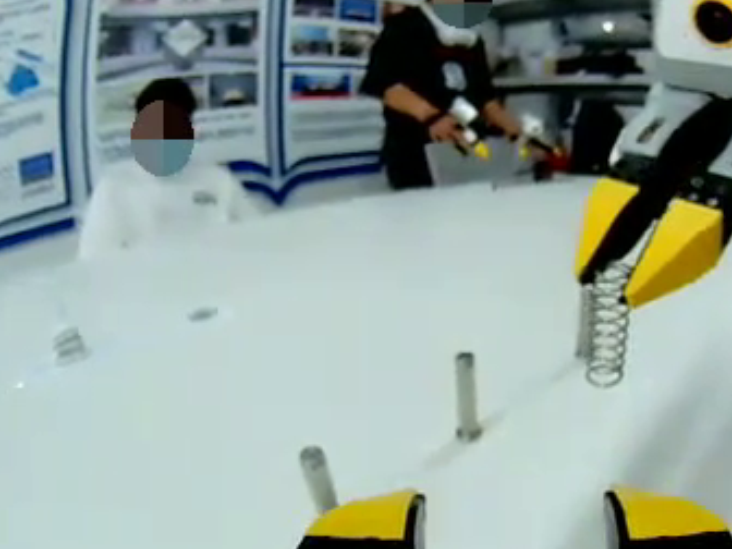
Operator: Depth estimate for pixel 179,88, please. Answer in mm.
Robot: I'd estimate 1281 millimetres.
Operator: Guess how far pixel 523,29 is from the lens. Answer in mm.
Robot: About 2962 millimetres from the camera.
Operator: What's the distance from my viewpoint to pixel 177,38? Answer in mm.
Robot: Close to 1872 millimetres.
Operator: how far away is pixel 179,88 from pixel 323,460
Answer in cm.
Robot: About 139.5 centimetres.
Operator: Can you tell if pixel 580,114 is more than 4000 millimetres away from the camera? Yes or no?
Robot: No
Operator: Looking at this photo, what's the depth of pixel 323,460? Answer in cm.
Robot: Looks like 19.0 centimetres.
